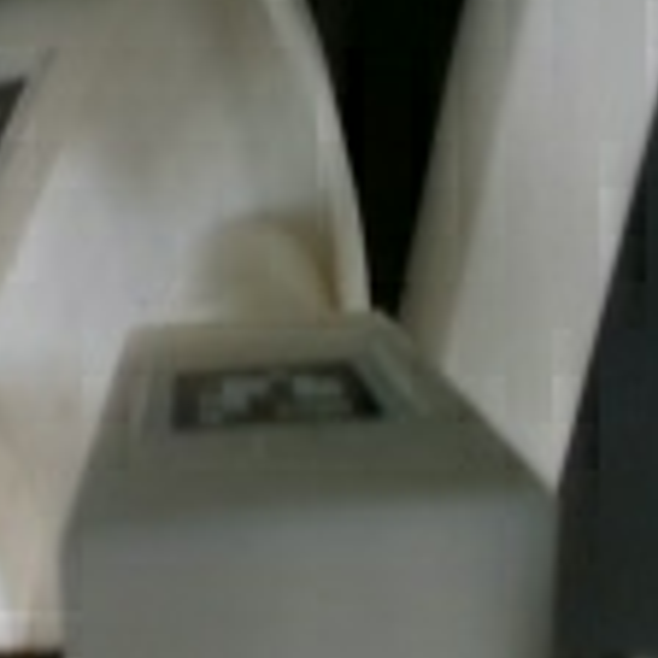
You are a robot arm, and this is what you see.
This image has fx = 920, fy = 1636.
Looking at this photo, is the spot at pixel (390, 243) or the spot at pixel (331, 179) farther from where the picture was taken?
the spot at pixel (390, 243)
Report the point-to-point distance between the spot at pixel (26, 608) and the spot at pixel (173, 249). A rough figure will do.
4 centimetres
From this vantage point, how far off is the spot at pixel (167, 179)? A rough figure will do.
15 centimetres
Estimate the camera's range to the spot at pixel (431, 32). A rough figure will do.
16 centimetres
